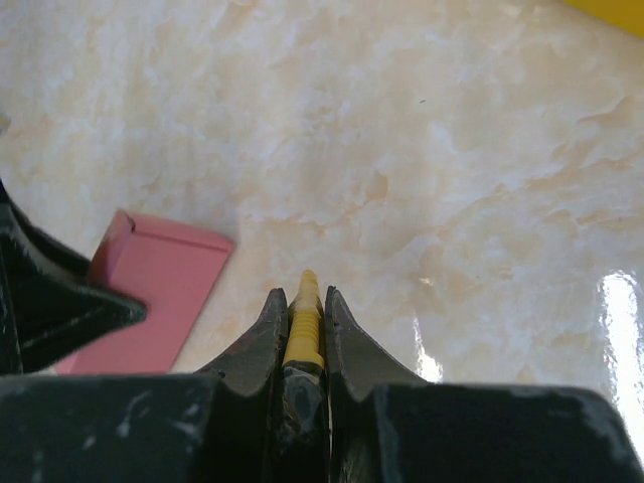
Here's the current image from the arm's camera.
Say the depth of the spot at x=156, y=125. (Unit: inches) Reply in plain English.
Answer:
The spot at x=156, y=125 has a depth from the camera of 14.5 in.
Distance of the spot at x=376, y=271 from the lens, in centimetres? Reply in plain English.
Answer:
The estimated depth of the spot at x=376, y=271 from the camera is 27.0 cm.
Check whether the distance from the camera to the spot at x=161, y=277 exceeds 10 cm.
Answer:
yes
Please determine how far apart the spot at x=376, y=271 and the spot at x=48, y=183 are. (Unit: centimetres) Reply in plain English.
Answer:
The real-world distance between the spot at x=376, y=271 and the spot at x=48, y=183 is approximately 38.1 cm.
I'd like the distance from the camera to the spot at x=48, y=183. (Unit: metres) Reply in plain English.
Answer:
The spot at x=48, y=183 is at a depth of 0.427 m.
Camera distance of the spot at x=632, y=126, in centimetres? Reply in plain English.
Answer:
The depth of the spot at x=632, y=126 is 21.7 cm.
